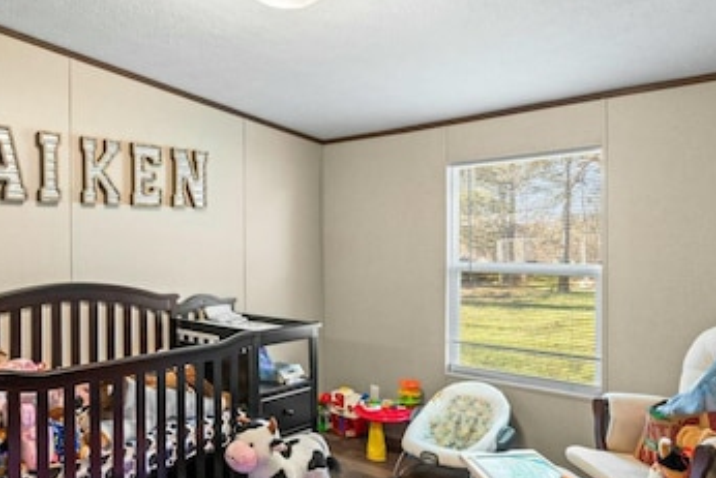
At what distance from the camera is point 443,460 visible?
2.99 metres

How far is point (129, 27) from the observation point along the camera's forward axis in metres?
2.40

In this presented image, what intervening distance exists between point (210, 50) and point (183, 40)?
164mm

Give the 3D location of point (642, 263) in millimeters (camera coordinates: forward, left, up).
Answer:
(3212, -1499, -135)

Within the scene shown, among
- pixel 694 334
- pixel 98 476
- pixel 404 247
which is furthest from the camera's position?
pixel 404 247

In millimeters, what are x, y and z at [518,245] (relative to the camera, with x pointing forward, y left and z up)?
(3676, -988, -39)

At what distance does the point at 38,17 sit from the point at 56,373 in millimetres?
1639

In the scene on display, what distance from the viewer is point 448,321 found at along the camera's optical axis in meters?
3.84

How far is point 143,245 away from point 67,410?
50.9 inches

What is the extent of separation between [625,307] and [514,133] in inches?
47.6

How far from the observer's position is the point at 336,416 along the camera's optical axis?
391 centimetres

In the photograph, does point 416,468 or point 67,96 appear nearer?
point 67,96

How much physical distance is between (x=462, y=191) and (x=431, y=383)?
4.48 ft

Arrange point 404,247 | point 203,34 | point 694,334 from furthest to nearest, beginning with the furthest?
point 404,247, point 694,334, point 203,34

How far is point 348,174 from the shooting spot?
4.28m

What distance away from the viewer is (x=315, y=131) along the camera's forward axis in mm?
4159

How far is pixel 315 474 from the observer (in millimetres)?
2662

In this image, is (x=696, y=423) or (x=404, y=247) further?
(x=404, y=247)

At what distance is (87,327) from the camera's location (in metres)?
2.65

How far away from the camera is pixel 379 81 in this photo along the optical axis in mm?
3133

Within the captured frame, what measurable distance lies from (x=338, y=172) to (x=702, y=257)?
2.38 metres

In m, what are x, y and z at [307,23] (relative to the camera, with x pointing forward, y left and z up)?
(2.42, 0.25, 0.98)
